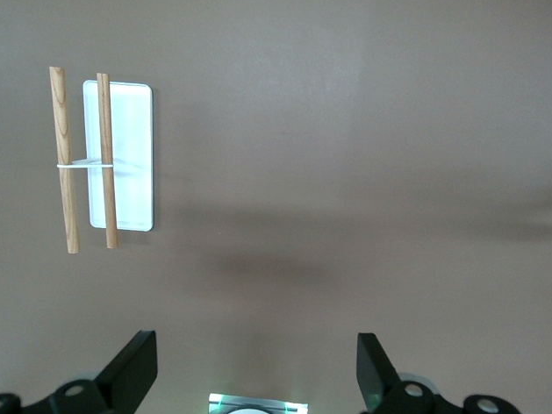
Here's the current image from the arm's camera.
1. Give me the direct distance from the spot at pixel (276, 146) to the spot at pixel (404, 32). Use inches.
10.2 inches
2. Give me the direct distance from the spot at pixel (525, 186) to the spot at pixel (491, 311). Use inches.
9.2 inches
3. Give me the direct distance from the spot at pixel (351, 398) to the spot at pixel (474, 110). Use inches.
22.4 inches
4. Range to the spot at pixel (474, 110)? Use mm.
Roughly 538 millimetres.
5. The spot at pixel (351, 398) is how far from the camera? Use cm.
Somewhere near 65.5 centimetres.
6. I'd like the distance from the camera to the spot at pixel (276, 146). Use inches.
Approximately 21.9 inches.
